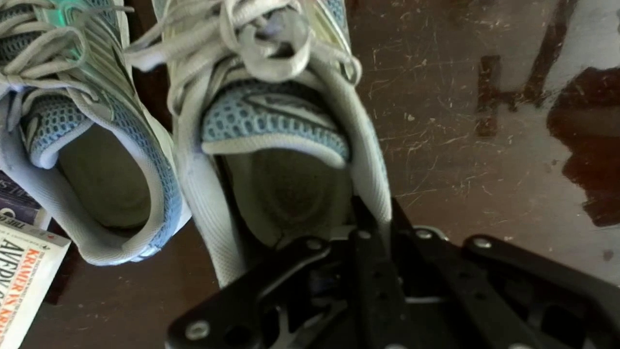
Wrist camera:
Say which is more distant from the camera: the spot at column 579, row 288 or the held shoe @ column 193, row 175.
The held shoe @ column 193, row 175
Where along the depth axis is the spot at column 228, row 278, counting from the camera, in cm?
About 13.9 centimeters
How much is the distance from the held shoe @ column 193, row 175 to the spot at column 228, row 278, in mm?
About 44 millimeters
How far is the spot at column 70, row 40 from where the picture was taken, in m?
About 0.198 meters
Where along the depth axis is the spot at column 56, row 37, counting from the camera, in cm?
About 19.1 centimeters
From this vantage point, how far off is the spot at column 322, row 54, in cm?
About 12.4 centimeters
